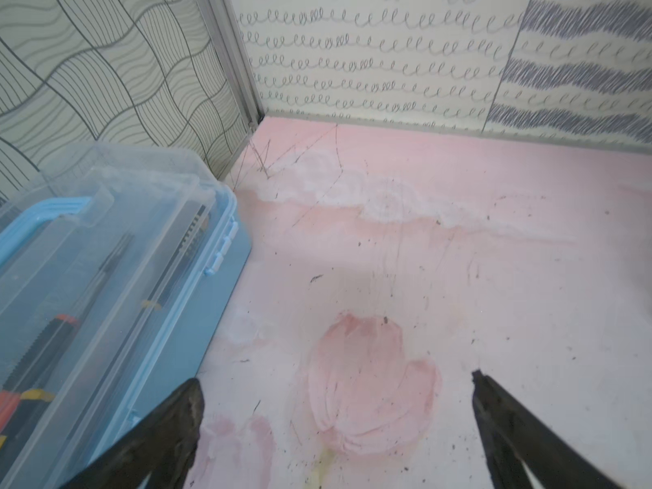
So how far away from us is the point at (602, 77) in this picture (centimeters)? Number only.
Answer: 31.3
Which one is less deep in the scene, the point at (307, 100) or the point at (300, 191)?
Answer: point at (300, 191)
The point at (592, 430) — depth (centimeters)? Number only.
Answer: 19.9
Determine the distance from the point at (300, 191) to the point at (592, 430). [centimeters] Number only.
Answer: 34.8
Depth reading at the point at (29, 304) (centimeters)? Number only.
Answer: 19.2
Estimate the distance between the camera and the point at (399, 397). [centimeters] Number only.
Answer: 22.8
